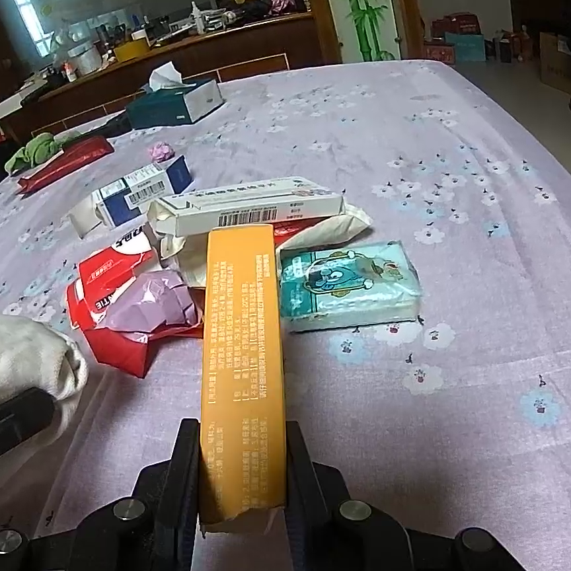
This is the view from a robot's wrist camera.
### Determine the physical width of the orange box. I need it in inches. Tell me briefly.
I'd estimate 0.9 inches.

### what is distance of the small pink crumple @ (160,152) to the camera
I need it in inches. Tell me briefly.
18.6 inches from the camera.

### What's the depth to the cardboard @ (277,199) in inches? Tell me briefly.
Somewhere near 9.3 inches.

